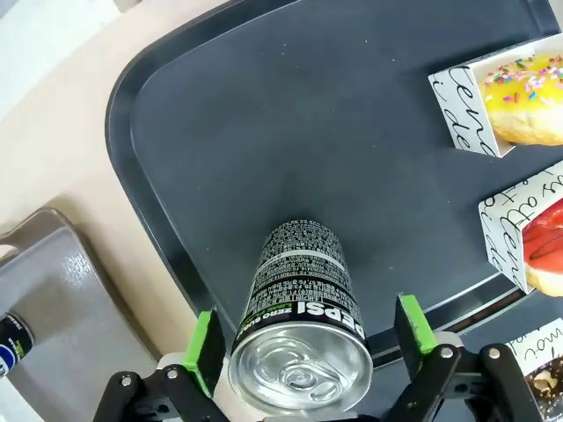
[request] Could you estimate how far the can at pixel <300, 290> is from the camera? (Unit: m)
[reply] 0.120
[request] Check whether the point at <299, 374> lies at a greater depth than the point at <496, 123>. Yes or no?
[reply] no
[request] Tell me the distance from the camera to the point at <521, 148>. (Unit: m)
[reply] 0.183
